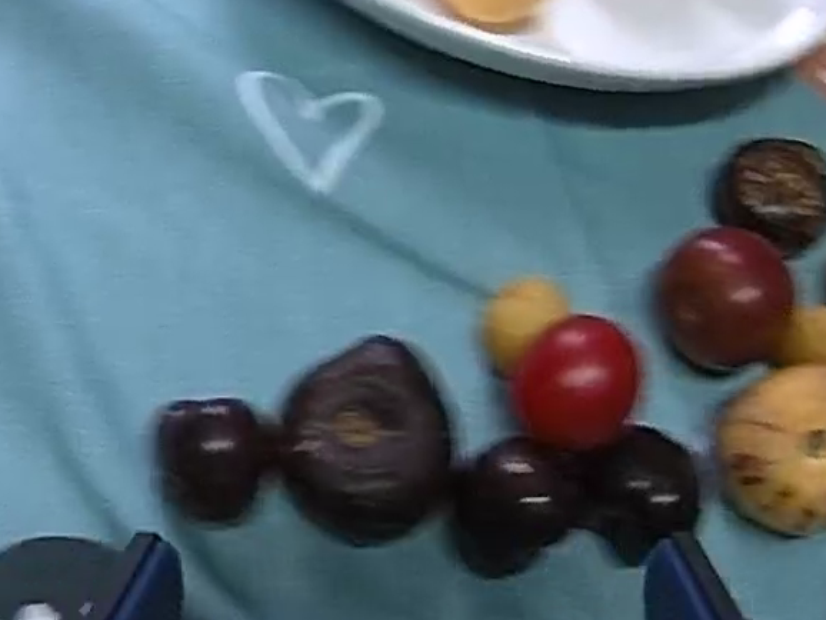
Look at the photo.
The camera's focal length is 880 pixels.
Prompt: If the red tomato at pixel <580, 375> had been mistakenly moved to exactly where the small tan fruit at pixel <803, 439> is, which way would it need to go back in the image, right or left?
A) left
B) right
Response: A

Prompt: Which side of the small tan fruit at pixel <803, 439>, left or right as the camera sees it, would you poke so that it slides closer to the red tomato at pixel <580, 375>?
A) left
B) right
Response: B

